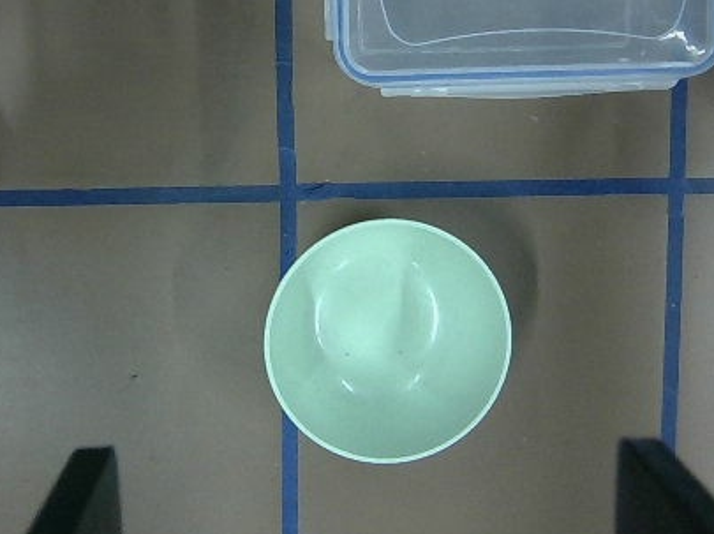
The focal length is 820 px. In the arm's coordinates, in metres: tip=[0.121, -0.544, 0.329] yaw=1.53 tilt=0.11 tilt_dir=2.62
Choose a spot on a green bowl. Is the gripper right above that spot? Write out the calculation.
Green bowl: pixel (386, 341)
Where the gripper would land: (300, 265)
Offset right in the picture ≈ 0.052 m
Offset up in the picture ≈ -0.053 m
Picture right, in the arm's axes = (cos(yaw), sin(yaw)) = (cos(1.53), sin(1.53)) = (0.041, 0.999)
Picture up, in the arm's axes = (-sin(yaw), cos(yaw)) = (-0.999, 0.041)
Move = offset right · picture right + offset up · picture up = 0.052 · (0.041, 0.999) + (-0.053) · (-0.999, 0.041) = (0.055, 0.050) m
New position = tip + move = (0.121, -0.544) + (0.055, 0.050) = (0.176, -0.494) m
Distance to move = √(0.055² + 0.050²) = 0.074 m
Lined up (within 0.02 m)? 0.074 ≥ 0.02, so no
